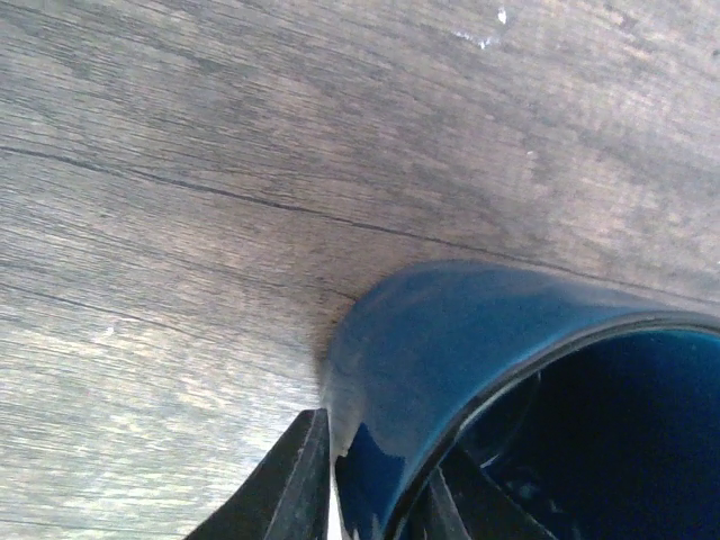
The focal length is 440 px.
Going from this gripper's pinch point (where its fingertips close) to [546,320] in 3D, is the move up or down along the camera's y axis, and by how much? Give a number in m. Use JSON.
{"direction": "up", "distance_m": 0.028}

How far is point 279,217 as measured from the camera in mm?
135

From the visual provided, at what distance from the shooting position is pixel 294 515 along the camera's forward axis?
0.06 meters

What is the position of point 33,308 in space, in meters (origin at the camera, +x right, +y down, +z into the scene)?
(-0.094, 0.010, 0.124)

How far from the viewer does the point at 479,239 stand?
0.15 metres

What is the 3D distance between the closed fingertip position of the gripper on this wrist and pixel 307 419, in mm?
17

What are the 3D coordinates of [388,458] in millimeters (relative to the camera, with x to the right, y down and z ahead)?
(4, 29, 69)

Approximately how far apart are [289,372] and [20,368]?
77 millimetres

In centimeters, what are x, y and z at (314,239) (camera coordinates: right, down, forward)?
(-1.6, -1.1, 13.8)

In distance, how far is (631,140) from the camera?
15.8cm

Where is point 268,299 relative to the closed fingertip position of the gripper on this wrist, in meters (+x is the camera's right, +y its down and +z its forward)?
(-0.031, -0.027, 0.043)

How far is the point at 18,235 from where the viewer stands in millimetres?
120

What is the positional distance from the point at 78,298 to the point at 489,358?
4.65 inches

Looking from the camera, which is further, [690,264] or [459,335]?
[690,264]

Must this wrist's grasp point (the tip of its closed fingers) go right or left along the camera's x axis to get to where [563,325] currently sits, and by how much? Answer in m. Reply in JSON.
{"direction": "right", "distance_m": 0.029}

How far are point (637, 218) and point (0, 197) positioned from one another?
0.675 ft

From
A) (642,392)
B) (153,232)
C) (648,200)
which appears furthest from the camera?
(648,200)

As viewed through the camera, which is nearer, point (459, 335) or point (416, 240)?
point (459, 335)

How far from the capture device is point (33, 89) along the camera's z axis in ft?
0.38

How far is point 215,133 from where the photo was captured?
0.416 feet

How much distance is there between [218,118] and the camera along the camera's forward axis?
0.13 metres

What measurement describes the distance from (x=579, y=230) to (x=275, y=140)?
11.1 centimetres

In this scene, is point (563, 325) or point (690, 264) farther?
point (690, 264)

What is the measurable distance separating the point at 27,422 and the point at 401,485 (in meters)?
0.12

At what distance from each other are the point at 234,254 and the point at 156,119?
1.71 inches

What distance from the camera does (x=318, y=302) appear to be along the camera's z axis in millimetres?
142

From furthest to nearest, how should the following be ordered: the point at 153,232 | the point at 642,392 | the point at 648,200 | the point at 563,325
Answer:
the point at 648,200
the point at 153,232
the point at 642,392
the point at 563,325
